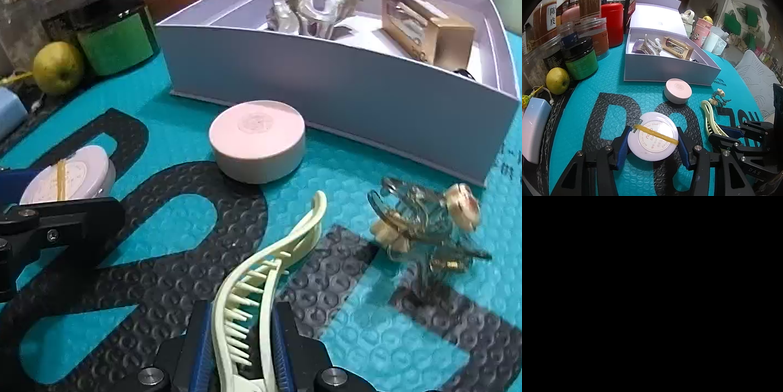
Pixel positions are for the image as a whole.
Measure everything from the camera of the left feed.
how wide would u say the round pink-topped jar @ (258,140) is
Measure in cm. The physical width of the round pink-topped jar @ (258,140) comes out to 4.8 centimeters.
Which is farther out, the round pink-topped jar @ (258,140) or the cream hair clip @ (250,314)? In this photo, of the round pink-topped jar @ (258,140) and the cream hair clip @ (250,314), the more distant one is the round pink-topped jar.
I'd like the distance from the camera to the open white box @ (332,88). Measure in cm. Looking through the camera, the open white box @ (332,88) is about 16.6 centimeters away.
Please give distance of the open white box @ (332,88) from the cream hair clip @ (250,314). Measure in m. The open white box @ (332,88) and the cream hair clip @ (250,314) are 0.123 meters apart.
